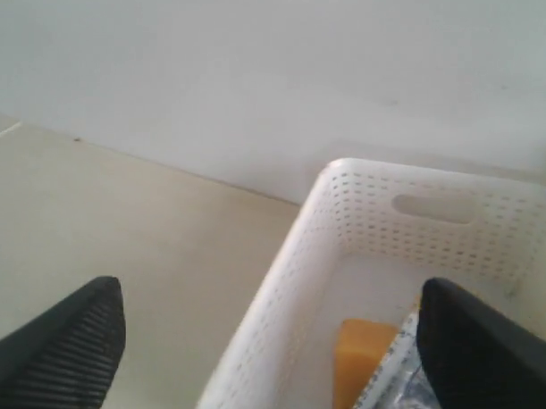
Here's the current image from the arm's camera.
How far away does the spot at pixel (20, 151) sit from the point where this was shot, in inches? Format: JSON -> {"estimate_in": 22.2}
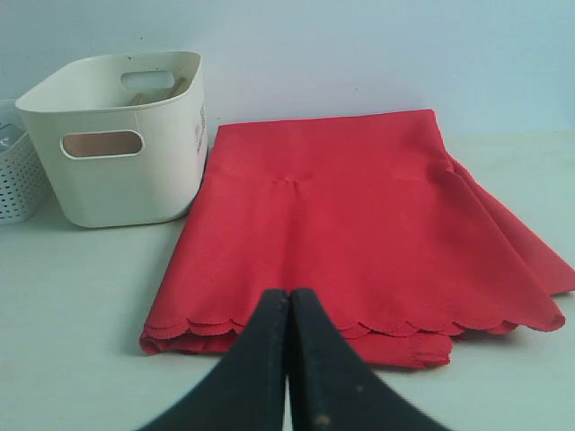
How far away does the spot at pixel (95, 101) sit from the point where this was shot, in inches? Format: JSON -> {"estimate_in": 24.8}
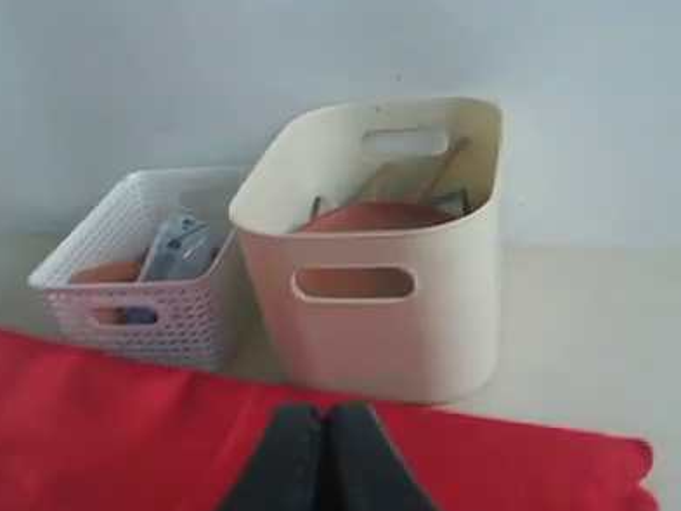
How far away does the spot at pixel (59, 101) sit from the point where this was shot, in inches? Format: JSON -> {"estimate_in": 32.8}
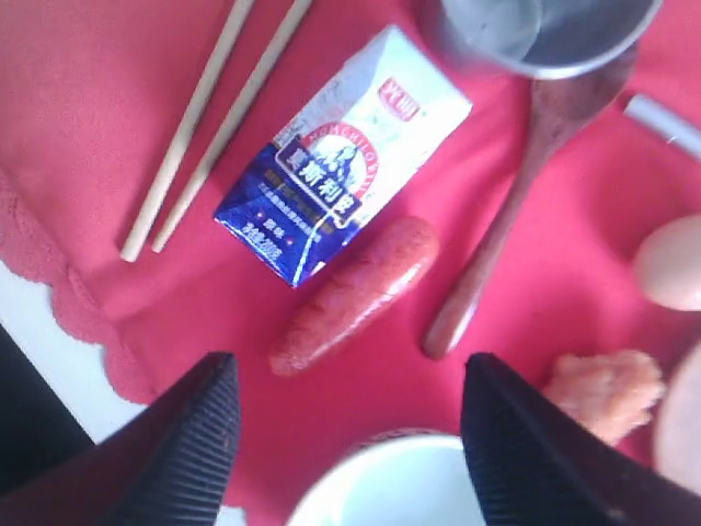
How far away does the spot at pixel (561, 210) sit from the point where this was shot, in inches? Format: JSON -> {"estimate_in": 10.3}
